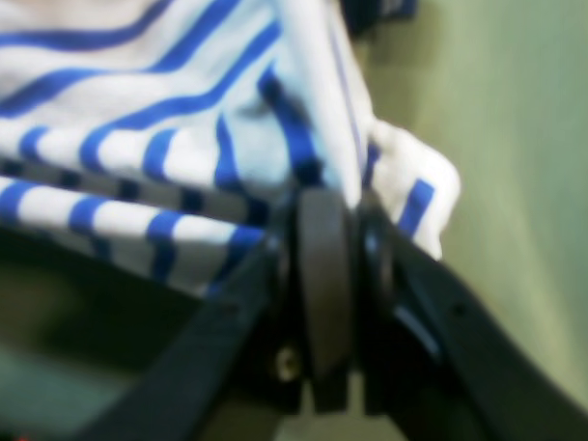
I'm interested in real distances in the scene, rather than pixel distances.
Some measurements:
The segment joining the point at [518, 66] and the point at [548, 36] has a length of 0.018 m.
The estimated depth of the point at [176, 365] from the camera is 0.073 m.
The z-distance from the camera to the point at [548, 36] is 0.193 m.
The extra depth of the point at [518, 66] over the point at [269, 124] is 0.055 m.
